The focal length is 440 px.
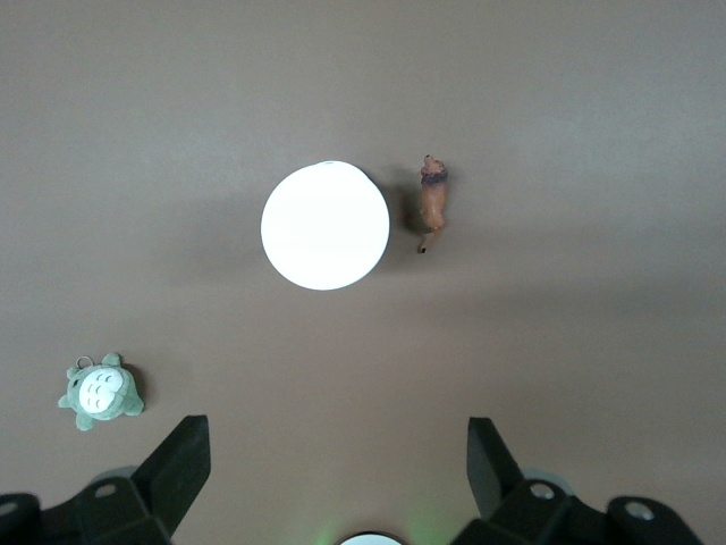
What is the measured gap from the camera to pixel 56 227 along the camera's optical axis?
621mm

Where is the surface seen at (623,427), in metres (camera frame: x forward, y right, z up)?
(0.671, 0.395, -0.231)

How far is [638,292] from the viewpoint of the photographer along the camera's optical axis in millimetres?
631

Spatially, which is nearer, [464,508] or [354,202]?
[354,202]

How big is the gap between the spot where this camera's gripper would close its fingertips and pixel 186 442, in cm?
5.6

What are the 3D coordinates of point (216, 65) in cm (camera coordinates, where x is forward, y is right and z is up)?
(57.8, -19.9, 28.1)

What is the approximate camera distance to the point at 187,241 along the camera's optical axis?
624mm

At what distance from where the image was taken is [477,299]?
636 mm

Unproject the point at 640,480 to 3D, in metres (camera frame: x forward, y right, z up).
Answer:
(0.688, 0.432, -0.321)

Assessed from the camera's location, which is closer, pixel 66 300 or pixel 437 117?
pixel 437 117

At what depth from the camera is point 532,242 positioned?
61.9cm

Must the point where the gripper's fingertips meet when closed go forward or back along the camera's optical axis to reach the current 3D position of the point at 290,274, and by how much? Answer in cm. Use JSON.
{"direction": "forward", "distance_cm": 23.1}

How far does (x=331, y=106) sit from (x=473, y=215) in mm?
243

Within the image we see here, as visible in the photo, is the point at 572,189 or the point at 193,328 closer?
the point at 572,189

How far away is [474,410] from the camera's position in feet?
2.19

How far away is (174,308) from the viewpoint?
25.34 inches

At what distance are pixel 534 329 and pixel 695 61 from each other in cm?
40.9

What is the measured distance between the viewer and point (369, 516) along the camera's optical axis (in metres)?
0.71

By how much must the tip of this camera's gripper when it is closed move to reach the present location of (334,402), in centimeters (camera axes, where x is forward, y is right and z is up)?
(50.5, -3.9, -12.8)

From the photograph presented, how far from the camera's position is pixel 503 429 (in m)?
0.67

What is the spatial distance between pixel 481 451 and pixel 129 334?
65.1 centimetres

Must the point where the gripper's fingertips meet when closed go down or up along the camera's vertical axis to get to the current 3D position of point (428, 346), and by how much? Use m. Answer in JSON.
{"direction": "down", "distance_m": 0.040}

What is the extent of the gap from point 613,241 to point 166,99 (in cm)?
64.7

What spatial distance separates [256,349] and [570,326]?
463 mm

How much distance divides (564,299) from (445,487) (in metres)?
0.35

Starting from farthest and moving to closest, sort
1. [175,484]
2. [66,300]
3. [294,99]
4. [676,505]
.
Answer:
[676,505], [66,300], [294,99], [175,484]

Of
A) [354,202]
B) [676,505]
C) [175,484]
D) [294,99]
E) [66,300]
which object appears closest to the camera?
[175,484]
